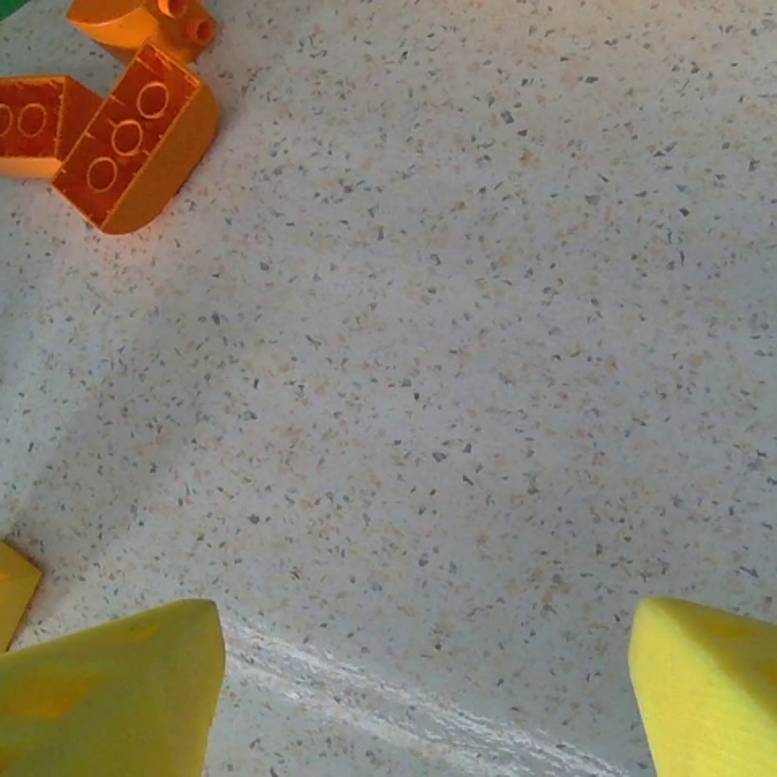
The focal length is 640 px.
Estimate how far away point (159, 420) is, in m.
0.237
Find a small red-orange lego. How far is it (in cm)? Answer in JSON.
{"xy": [21, 122], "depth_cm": 23.6}
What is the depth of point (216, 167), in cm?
23.6
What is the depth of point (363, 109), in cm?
22.1
